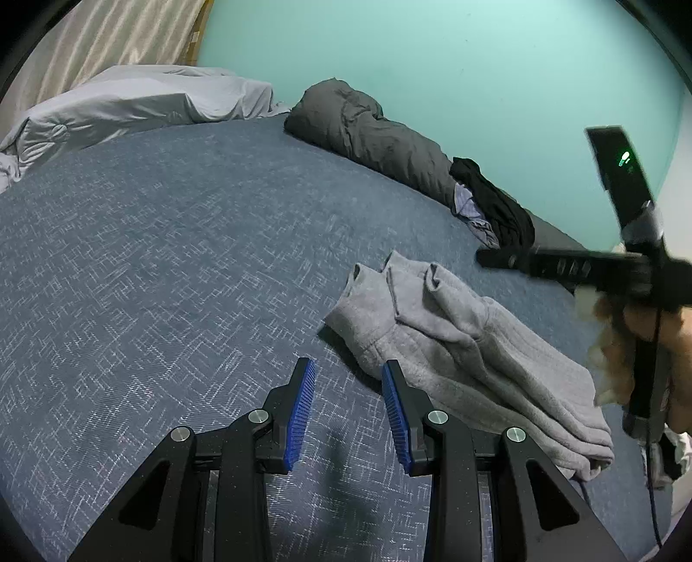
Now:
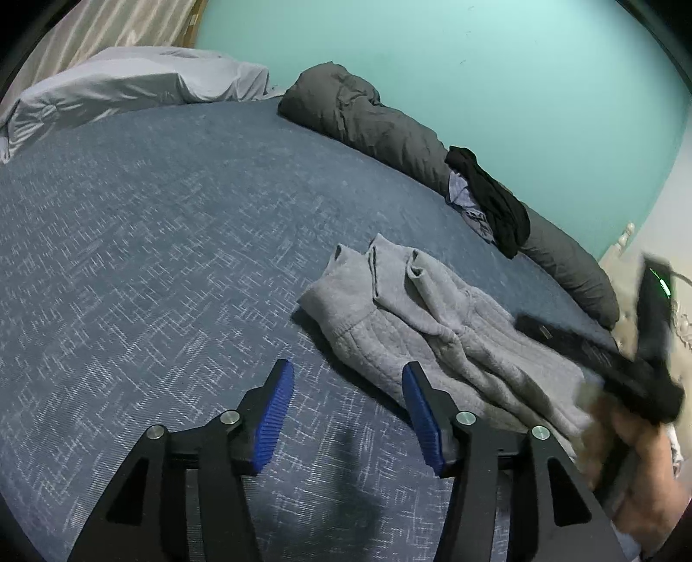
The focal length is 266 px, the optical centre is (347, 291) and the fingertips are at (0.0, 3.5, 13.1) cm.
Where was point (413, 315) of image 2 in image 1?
[431, 326]
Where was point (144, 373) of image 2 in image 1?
[184, 390]
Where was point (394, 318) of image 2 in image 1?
[412, 331]
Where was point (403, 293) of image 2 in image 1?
[421, 308]
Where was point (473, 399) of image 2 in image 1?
[487, 401]
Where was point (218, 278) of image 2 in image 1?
[246, 299]
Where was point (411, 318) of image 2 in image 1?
[430, 329]
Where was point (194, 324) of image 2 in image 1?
[229, 343]
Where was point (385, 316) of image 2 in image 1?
[403, 330]
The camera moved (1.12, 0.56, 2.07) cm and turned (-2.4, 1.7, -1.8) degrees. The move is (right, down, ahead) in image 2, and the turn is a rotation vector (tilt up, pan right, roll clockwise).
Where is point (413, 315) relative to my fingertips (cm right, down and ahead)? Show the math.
Same point in image 1: (431, 326)
Lens distortion: small
With the camera's turn undone = (431, 326) rotated by (2.4, -1.7, 1.8) degrees = (421, 317)
Shift in x = 421 - 413 = 8 px, too small to triangulate
Estimated depth ≈ 22.1 cm
Right of the camera ≈ 5.6 cm
Down from the camera ≈ 2.1 cm
From the fingertips = (right, down, depth) - fingertips = (5.6, 2.1, 22.1) - (0.0, 3.5, 13.1) = (5.6, -1.4, 9.0) cm
Between the fingers? no
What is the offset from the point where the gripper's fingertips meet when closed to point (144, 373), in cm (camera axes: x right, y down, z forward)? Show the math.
Same point in image 1: (184, 390)
Lens distortion: too large to triangulate
Estimated depth ≈ 12.3 cm
Right of the camera ≈ -12.6 cm
Down from the camera ≈ 5.1 cm
From the fingertips = (right, down, depth) - fingertips = (-12.6, 5.1, 12.3) - (0.0, 3.5, 13.1) = (-12.6, 1.6, -0.8) cm
Between the fingers? no
